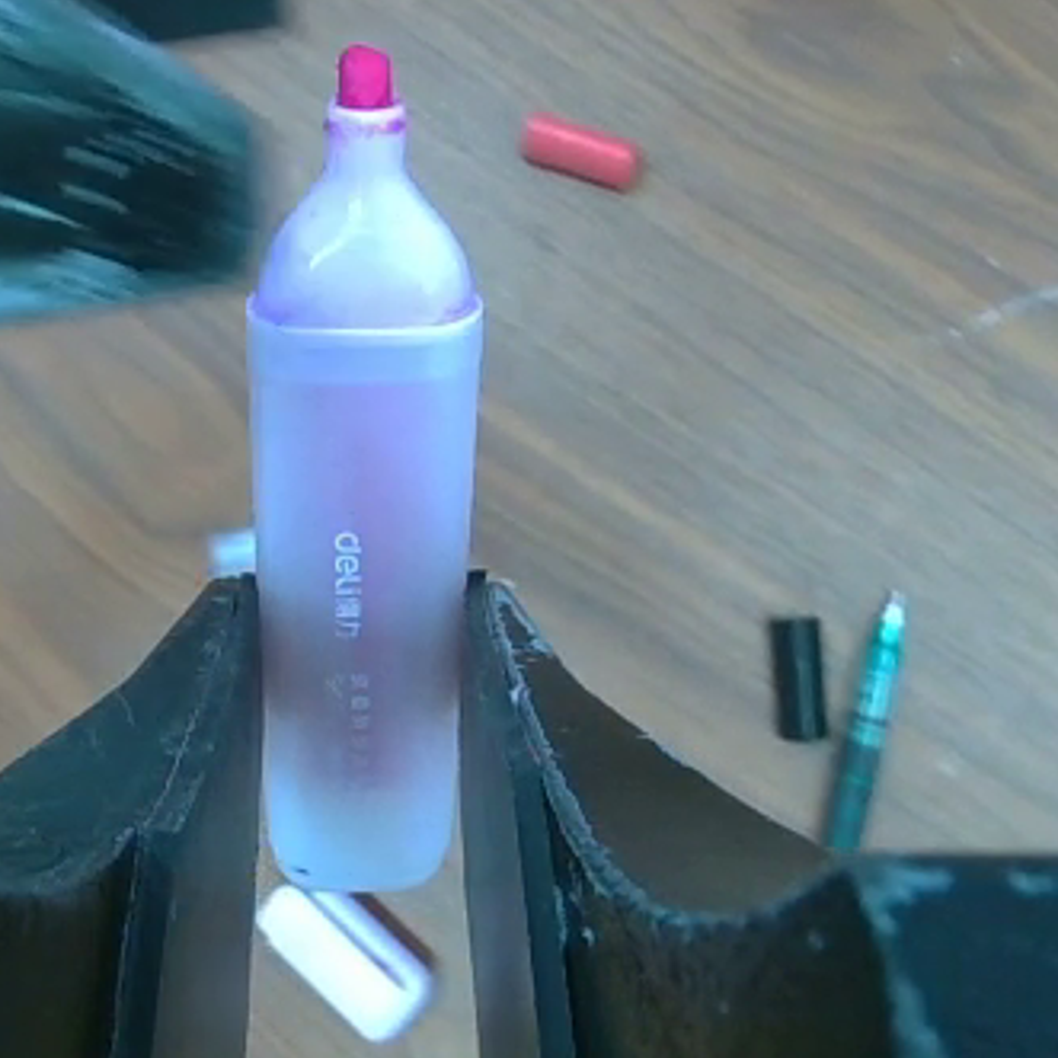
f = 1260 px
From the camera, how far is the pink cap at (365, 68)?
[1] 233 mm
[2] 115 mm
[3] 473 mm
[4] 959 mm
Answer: 2
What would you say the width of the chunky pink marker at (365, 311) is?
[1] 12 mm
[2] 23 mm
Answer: 2
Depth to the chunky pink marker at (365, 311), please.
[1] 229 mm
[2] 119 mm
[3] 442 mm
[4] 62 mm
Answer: 2
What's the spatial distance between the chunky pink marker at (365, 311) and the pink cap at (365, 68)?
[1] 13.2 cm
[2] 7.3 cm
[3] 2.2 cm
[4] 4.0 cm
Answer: 3
